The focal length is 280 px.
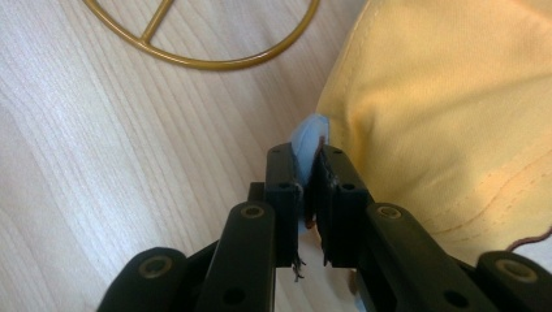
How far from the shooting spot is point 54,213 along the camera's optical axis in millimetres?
149

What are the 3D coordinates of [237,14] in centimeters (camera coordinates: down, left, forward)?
(-9.0, 2.4, 18.0)

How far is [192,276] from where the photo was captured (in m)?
0.06

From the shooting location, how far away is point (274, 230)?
0.07 metres

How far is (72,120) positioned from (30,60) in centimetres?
3.6

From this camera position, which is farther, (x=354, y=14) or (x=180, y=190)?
(x=354, y=14)

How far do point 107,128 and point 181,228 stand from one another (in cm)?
7.1

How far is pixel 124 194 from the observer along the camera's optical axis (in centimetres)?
15.9

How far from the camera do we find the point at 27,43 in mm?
148

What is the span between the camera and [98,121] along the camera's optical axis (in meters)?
0.16

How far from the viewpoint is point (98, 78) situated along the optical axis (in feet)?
0.52

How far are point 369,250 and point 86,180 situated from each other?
15.2 cm

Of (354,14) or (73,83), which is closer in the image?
(73,83)

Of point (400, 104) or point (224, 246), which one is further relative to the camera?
point (400, 104)

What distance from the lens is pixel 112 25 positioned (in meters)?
0.16

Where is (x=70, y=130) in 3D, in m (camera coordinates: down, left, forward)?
(-0.014, 0.111, 0.153)

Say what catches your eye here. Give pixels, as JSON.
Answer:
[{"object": "yellow cap", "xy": [456, 103]}]
